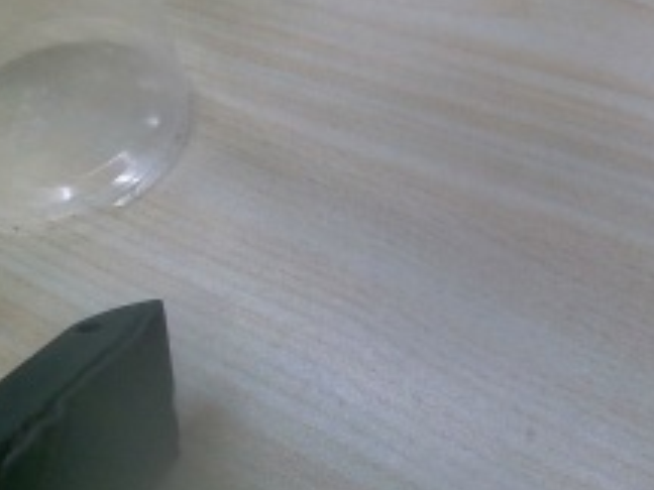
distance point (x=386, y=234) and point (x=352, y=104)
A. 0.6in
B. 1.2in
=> B. 1.2in
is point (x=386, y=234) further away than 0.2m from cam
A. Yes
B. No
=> B. No
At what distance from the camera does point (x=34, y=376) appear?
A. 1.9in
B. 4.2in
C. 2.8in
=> C. 2.8in
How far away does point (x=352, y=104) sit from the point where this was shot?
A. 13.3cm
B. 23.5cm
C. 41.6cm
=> A. 13.3cm
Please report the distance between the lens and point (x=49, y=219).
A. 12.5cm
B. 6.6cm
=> A. 12.5cm
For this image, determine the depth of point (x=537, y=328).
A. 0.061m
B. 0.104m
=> B. 0.104m
